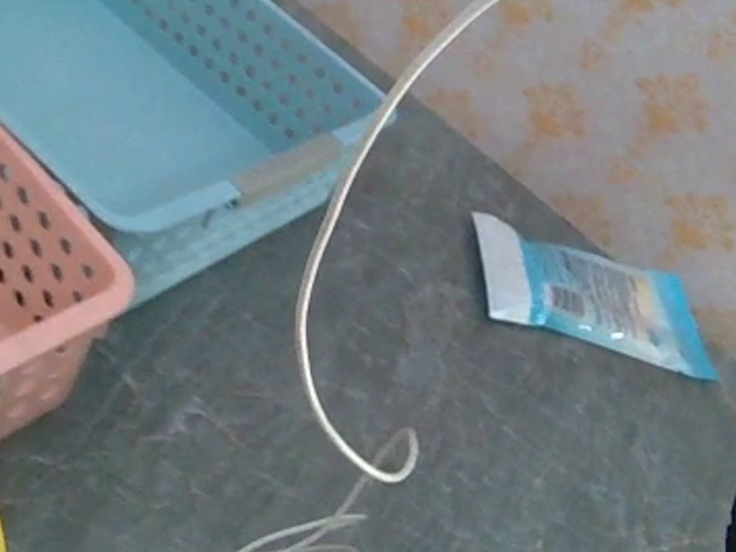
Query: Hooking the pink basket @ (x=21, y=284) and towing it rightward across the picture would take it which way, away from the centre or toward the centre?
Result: toward the centre
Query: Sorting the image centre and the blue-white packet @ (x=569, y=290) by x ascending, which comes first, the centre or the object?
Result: the centre
